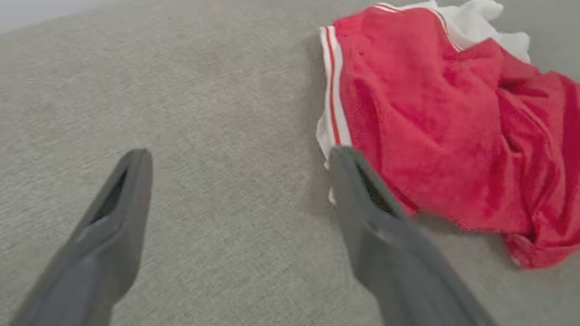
From the lens, the surface at x=312, y=252 is about 26 cm away.
Straight-line distance, the surface at x=221, y=14 to the surface at x=321, y=280: 25 cm.
The distance from the camera to the surface at x=26, y=48 is 32 cm.
In terms of distance to the camera, between the surface at x=221, y=14 and the surface at x=157, y=261 the larger belongs to the surface at x=221, y=14.
Of the two, the surface at x=514, y=175 and the surface at x=4, y=164, the farther is the surface at x=514, y=175.
The surface at x=4, y=164 lies at a distance from the surface at x=514, y=175 of about 31 cm.
In this image, the depth of the surface at x=321, y=280 is roughly 26 cm.
